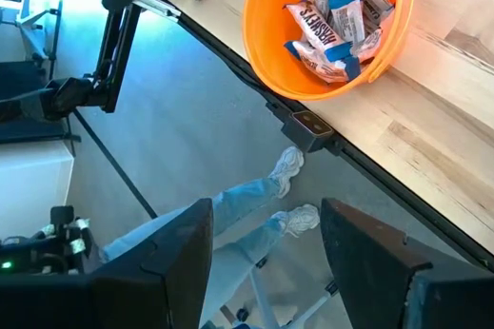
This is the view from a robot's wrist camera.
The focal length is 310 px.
What advance is still needed to bring the fingertips level with the orange basket at <270, 29>, in inches?
10.3

Is the pointing axis of your fingers within 2 in of the orange basket at <270, 29>?
no

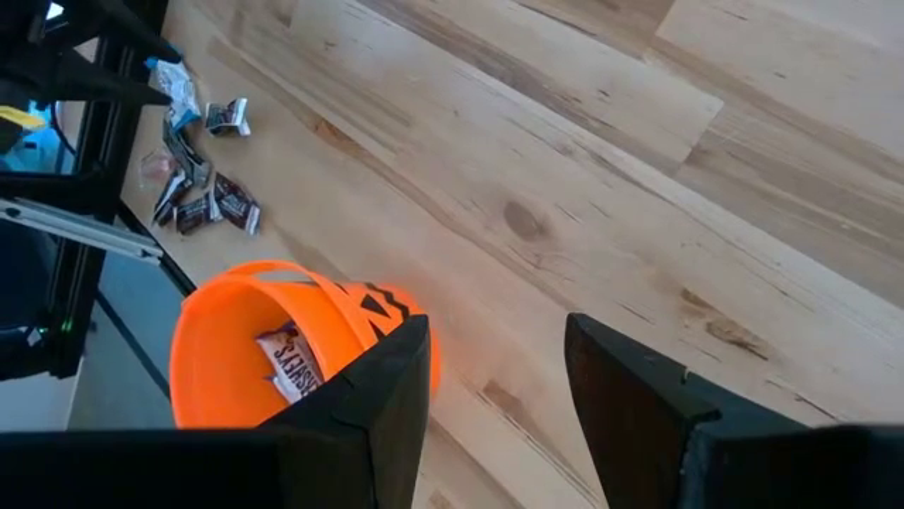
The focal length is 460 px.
What advance is still needed to bring the fingertips level with the orange basket at <346, 313>, in inches?
5.0

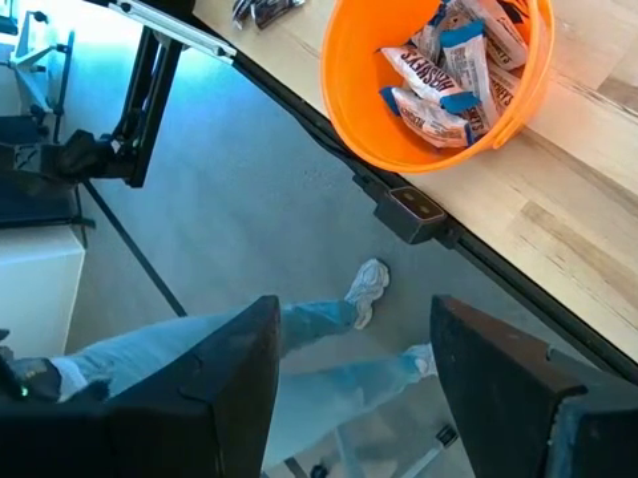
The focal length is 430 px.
What advance is still needed to bring the fingertips level with the orange basket at <372, 24>, in inches?
10.4

